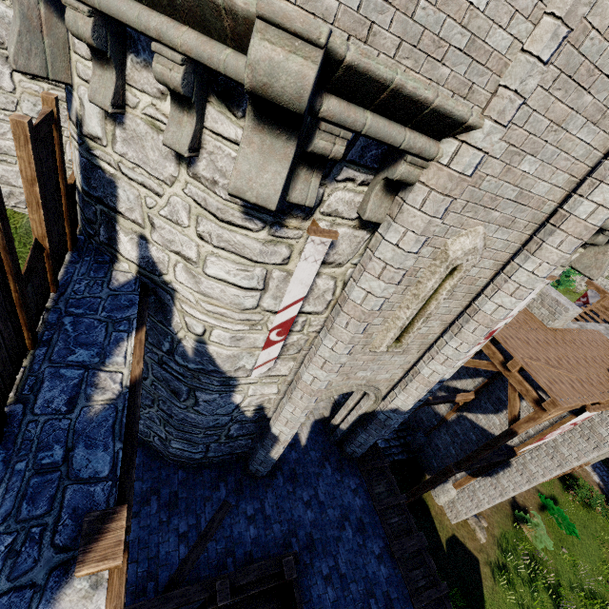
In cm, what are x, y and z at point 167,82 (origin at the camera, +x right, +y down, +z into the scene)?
(-120, -195, 267)

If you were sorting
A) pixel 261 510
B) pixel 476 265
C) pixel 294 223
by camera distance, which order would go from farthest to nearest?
pixel 261 510 → pixel 476 265 → pixel 294 223

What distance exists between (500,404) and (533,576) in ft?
29.5

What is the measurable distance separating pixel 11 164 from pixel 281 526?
942 cm

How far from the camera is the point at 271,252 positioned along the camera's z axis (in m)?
3.83

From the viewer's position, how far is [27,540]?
2270 mm

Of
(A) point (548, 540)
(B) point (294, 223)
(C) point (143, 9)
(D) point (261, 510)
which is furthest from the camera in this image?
(A) point (548, 540)

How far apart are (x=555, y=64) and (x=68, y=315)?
6.17m

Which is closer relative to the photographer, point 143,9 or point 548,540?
point 143,9

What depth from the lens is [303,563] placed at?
6.89 m

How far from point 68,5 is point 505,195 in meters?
5.28

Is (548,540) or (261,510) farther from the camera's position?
(548,540)

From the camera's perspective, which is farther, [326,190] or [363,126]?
[326,190]

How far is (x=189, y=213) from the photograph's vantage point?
369 cm

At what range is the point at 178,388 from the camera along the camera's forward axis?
18.6ft

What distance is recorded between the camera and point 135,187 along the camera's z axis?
12.8 feet

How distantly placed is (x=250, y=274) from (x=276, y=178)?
4.80ft

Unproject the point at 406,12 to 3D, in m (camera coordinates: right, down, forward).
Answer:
(0.72, -2.06, 2.15)

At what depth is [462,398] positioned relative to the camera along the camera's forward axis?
44.9 feet

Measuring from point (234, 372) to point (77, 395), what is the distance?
98.0 inches

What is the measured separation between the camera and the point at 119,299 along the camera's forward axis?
167 inches

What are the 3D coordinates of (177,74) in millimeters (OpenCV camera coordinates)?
(-1080, -1955, 2590)

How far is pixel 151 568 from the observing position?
5.98 meters
